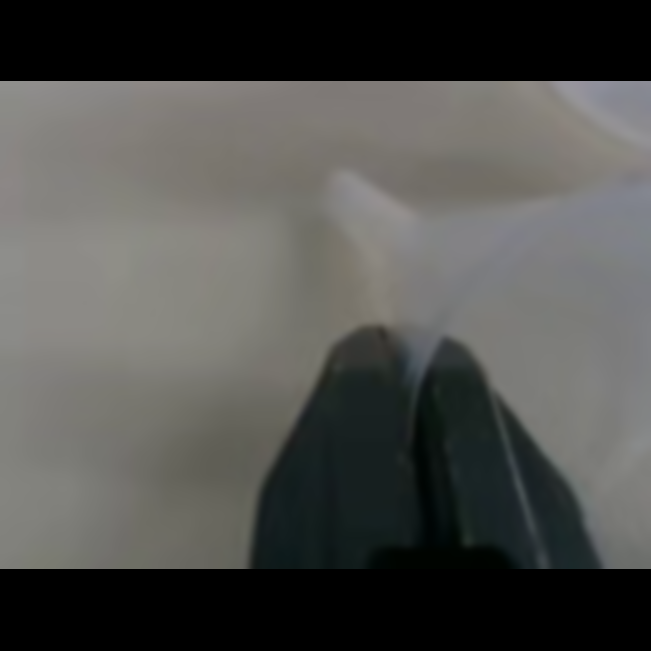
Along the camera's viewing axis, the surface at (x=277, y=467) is 6.4 cm out.
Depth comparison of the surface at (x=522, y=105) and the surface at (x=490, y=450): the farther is the surface at (x=522, y=105).
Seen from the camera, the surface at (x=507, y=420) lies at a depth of 7.0 cm.
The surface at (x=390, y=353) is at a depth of 7.7 cm.
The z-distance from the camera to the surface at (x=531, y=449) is 6.8 cm.
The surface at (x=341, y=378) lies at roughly 7.1 cm from the camera.
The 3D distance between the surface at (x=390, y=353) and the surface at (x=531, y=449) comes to 1.9 cm.
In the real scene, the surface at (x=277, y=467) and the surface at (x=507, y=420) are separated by 2.5 cm, point to point.
